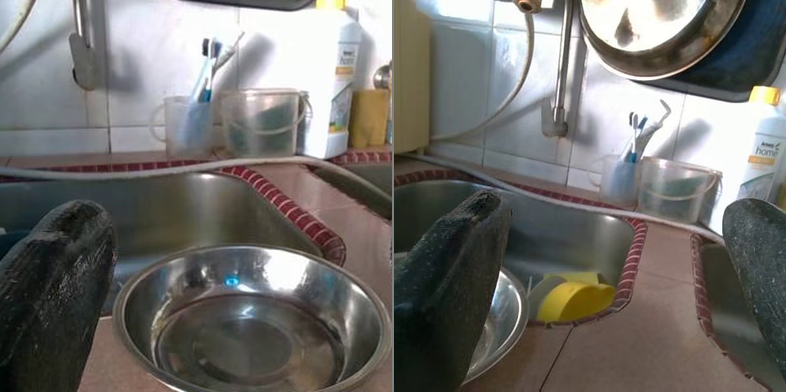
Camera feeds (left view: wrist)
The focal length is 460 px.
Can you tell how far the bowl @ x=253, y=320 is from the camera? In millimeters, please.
282 millimeters.

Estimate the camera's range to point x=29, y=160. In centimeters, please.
62.2 centimeters.

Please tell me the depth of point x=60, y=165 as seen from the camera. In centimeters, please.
60.9 centimeters.

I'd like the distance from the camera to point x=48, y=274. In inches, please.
2.8 inches.

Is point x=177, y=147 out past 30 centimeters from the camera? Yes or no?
Yes.

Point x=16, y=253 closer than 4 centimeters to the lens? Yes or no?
No.

